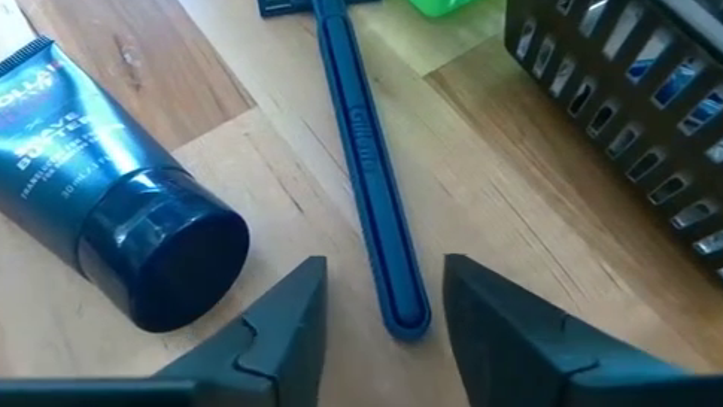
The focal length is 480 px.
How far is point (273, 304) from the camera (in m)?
0.078
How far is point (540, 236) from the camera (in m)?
0.115
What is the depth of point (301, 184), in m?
0.122
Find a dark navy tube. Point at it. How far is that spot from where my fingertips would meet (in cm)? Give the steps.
Where the fingertips would meet: pixel (393, 270), depth ≈ 10.9 cm
Dark navy tube: pixel (30, 134), depth ≈ 11.0 cm
Ahead = object depth - fingertip depth = 11.0 - 10.9 = 0.1 cm
Right of the fingertips ≈ -8.3 cm
Down from the fingertips ≈ -3.1 cm
Straight-line distance = √(ahead² + right² + down²) = √(0.1² + (-8.3)² + (-3.1)²) = 8.9 cm
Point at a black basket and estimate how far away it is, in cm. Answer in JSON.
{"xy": [613, 38], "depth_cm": 9.7}
